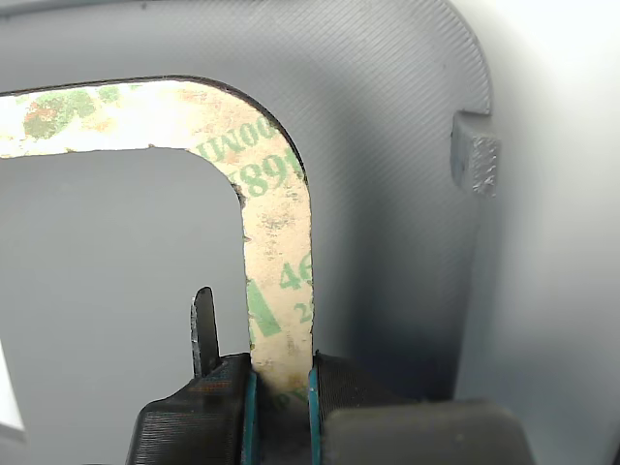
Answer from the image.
I'm trying to tell which is farther from the camera, the spot at 605,96 or the spot at 384,192.
the spot at 605,96

Camera distance of the holder @ 387,126?
0.147 m

Which has the larger distance to the camera, the spot at 137,353 or the spot at 142,62?
the spot at 137,353

Work out how far the spot at 54,60 is from the camera's viewpoint.
0.144 m

Estimate the distance that separates the holder @ 387,126 and the spot at 142,62.
0.059 m

